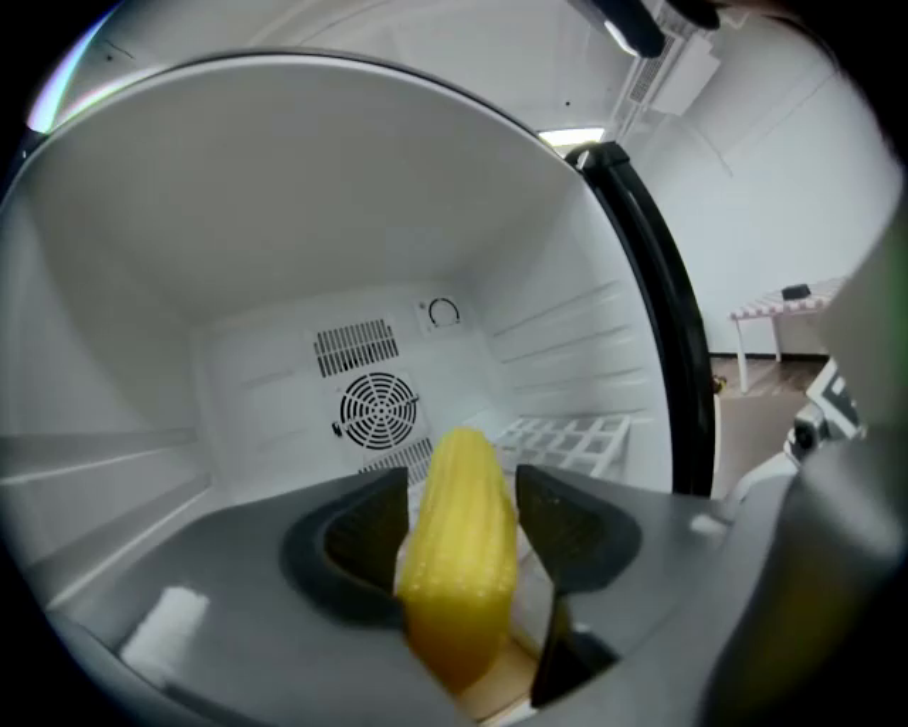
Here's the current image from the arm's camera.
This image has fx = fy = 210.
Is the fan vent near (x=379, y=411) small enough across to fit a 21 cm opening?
Yes.
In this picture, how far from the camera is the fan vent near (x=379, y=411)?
About 225 mm.
